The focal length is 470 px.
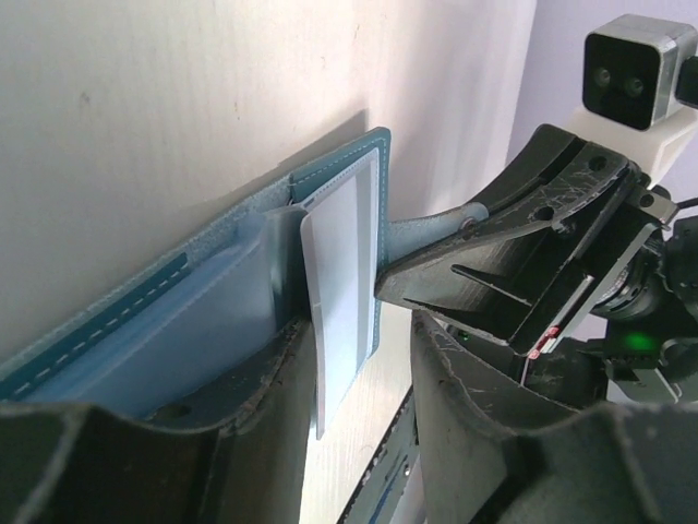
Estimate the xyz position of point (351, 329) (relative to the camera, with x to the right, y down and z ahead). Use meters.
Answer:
(0.001, 0.025, 0.173)

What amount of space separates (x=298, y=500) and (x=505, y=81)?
460 millimetres

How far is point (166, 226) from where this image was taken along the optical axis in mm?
93

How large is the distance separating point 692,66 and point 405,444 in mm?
320

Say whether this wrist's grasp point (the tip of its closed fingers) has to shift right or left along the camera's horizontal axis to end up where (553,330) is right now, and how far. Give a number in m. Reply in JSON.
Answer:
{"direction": "right", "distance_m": 0.093}

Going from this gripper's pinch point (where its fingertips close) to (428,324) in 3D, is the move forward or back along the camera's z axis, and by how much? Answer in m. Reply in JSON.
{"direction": "back", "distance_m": 0.024}

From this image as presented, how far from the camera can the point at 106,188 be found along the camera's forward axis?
0.079 meters

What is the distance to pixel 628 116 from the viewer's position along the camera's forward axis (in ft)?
0.707

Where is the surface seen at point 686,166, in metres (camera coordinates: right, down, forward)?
(0.438, -0.124, 0.587)

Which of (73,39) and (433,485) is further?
(433,485)

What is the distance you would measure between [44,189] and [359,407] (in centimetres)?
20.7

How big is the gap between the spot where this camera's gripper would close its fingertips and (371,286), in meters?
0.032

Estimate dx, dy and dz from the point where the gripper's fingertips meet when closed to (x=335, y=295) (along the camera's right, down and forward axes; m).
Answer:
(-0.009, -0.007, 0.005)

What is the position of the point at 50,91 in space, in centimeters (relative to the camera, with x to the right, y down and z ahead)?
(-4.2, -2.4, 6.7)

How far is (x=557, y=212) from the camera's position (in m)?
0.197

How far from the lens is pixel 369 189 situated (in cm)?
15.7

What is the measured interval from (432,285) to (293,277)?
3.34 inches

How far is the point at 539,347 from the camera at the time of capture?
22.1 centimetres

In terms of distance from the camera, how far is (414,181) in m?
0.244

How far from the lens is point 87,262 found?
79mm

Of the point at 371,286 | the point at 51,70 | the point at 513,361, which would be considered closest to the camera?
the point at 51,70

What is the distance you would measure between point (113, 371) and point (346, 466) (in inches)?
7.70

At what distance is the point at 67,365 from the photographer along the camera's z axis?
8.0cm

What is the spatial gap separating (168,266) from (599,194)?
17.9cm

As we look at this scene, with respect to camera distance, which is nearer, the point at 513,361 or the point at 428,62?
the point at 428,62

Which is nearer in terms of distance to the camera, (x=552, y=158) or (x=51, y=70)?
(x=51, y=70)

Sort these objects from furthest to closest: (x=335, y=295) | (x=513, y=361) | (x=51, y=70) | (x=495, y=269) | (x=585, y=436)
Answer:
1. (x=513, y=361)
2. (x=495, y=269)
3. (x=335, y=295)
4. (x=51, y=70)
5. (x=585, y=436)
